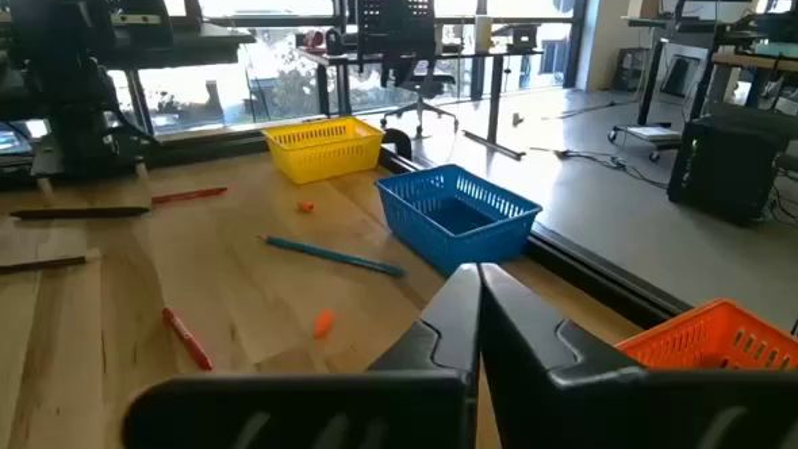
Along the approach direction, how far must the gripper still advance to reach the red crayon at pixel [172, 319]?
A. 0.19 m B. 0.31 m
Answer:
A.
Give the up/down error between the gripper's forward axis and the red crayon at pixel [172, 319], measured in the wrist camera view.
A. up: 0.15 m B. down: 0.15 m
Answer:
B.
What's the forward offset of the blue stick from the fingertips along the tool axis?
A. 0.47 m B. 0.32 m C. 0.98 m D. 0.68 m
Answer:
B.
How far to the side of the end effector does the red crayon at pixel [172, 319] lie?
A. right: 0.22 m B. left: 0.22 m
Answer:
B.
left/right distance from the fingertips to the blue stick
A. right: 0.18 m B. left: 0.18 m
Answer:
B.
